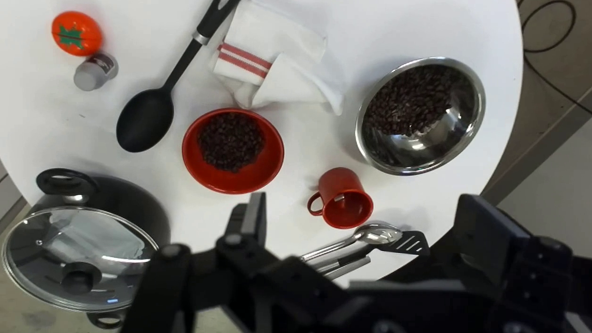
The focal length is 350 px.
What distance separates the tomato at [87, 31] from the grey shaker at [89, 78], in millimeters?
approx 63mm

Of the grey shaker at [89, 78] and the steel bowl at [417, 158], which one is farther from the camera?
The steel bowl is farther.

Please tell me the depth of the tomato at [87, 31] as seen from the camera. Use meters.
0.472m from the camera.

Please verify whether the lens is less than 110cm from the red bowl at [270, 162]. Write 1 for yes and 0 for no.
1

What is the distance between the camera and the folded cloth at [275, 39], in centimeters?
That's 50.3cm.

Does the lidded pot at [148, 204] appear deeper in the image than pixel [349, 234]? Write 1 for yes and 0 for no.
0

